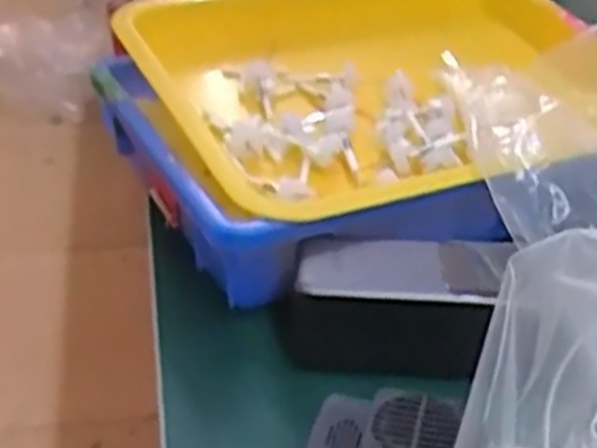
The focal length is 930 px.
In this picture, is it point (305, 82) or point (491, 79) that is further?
point (305, 82)

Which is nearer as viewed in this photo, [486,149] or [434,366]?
[434,366]

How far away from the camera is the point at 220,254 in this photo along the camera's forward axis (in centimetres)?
48.0

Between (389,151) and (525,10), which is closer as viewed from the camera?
(389,151)

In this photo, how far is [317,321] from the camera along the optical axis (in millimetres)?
463

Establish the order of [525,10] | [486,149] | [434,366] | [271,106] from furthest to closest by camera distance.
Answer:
[525,10], [271,106], [486,149], [434,366]

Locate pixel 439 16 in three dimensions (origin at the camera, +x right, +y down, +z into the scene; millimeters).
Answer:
(113, -166, 743)

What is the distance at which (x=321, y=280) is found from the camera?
458 millimetres

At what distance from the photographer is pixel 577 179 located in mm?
484

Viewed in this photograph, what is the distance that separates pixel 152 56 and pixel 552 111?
0.28m

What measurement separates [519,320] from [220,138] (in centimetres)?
28.8

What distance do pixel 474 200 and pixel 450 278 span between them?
0.219ft

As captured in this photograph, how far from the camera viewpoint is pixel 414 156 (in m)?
0.55

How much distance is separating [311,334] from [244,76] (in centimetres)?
22.0

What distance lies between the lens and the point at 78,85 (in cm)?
217.7

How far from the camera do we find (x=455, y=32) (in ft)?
2.48

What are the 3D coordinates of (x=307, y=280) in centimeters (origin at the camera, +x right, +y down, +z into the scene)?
(0.5, 2.8, 45.3)

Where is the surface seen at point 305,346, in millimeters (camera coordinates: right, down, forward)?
(4, 63, 474)

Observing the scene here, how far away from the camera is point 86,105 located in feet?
7.38

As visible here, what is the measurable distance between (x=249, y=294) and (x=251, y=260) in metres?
0.03

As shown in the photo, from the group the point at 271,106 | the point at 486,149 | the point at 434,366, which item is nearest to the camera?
the point at 434,366

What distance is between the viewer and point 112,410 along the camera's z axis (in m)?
1.38

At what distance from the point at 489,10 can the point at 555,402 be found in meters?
0.48
